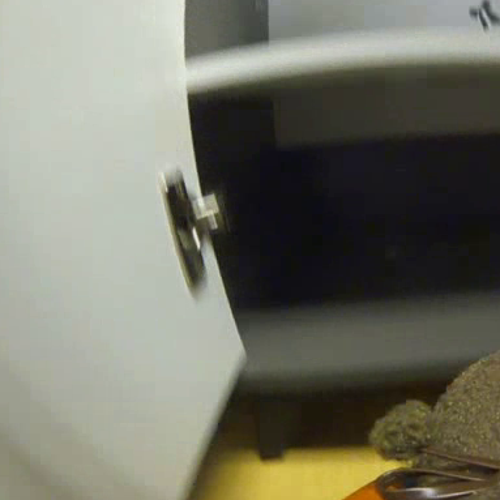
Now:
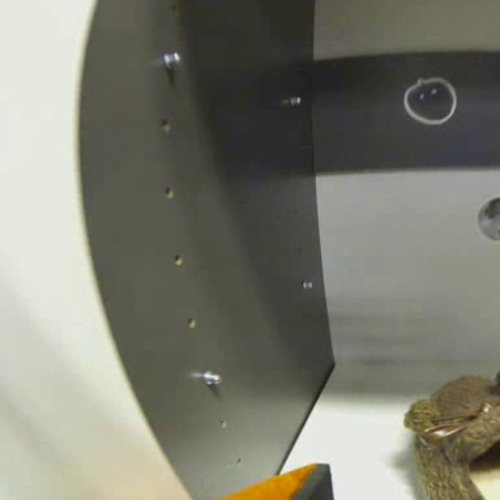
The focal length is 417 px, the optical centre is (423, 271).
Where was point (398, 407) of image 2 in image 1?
hidden
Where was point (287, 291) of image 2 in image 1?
out of view
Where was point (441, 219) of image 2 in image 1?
out of view
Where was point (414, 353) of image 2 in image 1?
hidden
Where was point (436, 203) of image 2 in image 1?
out of view
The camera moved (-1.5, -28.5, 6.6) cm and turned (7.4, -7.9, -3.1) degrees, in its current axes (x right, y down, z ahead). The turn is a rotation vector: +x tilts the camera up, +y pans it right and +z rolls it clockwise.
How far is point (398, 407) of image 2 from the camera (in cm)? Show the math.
Same point in image 1: hidden, so can't triangulate
Depth by eye ~ 32.1 cm
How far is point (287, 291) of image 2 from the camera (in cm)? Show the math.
Same point in image 1: out of view, so can't triangulate
Depth by eye ~ 28.3 cm
